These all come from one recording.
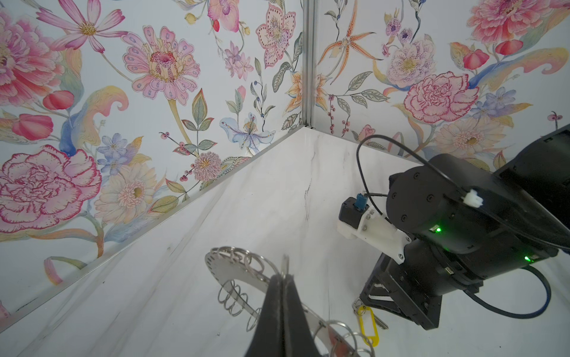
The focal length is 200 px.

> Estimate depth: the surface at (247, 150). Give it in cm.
Approximately 70.5 cm
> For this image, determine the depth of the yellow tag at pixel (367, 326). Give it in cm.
Approximately 30.2 cm
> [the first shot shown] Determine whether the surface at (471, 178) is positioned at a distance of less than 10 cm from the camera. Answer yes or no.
No
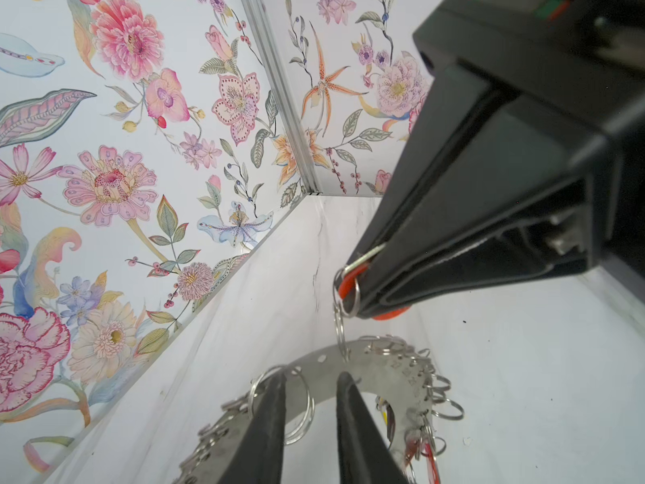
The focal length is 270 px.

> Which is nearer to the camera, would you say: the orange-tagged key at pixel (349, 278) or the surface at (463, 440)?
The orange-tagged key at pixel (349, 278)
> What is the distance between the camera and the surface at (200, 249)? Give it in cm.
Approximately 65.8 cm
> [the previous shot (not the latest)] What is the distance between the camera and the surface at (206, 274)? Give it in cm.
Approximately 37.9 cm
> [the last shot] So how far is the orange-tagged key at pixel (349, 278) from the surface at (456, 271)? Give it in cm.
Approximately 4.0 cm
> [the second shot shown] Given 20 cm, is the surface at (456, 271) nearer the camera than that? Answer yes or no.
Yes
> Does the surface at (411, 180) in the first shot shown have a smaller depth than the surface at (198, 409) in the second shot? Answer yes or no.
Yes
